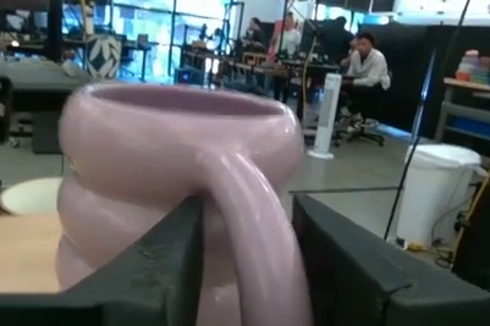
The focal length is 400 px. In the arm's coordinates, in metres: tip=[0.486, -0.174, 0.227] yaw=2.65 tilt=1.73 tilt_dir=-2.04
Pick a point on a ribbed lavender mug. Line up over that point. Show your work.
Ribbed lavender mug: at (161, 143)
Where the gripper would land: (253, 207)
Offset right in the image ≈ -0.027 m
Offset up in the image ≈ -0.001 m
Image right, in the arm's axes = (cos(yaw), sin(yaw)) = (cos(2.65), sin(2.65)) = (-0.882, 0.472)
Image up, in the arm's axes = (-sin(yaw), cos(yaw)) = (-0.472, -0.882)
Move = offset right × image right + offset up × image up = -0.027 × (-0.882, 0.472) + (-0.001) × (-0.472, -0.882) = (0.024, -0.012) m
New position = tip + move = (0.486, -0.174) + (0.024, -0.012) = (0.510, -0.186) m
Length of the move = √(0.024² + (-0.012)²) = 0.027 m
Lined up before moving (within 0.02 m)? 0.027 ≥ 0.02, so no
